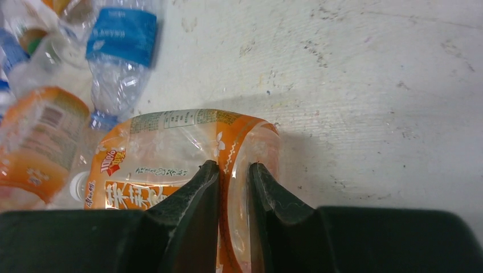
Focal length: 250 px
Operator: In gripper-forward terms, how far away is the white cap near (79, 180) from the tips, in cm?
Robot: 6.4 cm
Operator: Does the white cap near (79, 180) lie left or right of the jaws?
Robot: Left
